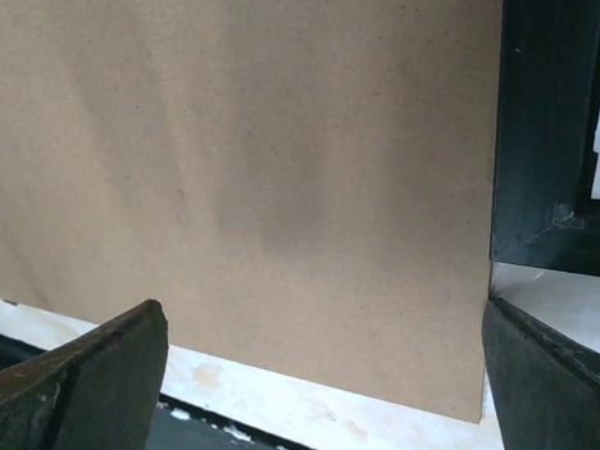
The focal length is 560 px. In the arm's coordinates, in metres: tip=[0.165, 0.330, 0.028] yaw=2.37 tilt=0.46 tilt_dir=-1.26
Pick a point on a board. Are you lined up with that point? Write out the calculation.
Board: at (180, 113)
Going straight down, the gripper lands at: (346, 272)
Error right in the picture: about -0.047 m
Error up in the picture: about 0.042 m
Picture right, in the arm's axes = (cos(yaw), sin(yaw)) = (cos(2.37), sin(2.37)) = (-0.717, 0.697)
Picture up, in the arm's axes = (-sin(yaw), cos(yaw)) = (-0.697, -0.717)
Move = error right * picture right + error up * picture up = -0.047 * (-0.717, 0.697) + 0.042 * (-0.697, -0.717) = (0.004, -0.063) m
New position = tip + move = (0.165, 0.330) + (0.004, -0.063) = (0.169, 0.267) m
Distance to move = sqrt(0.004^2 + (-0.063)^2) = 0.063 m
Lined up (within 0.02 m)? 0.063 >= 0.02, so no
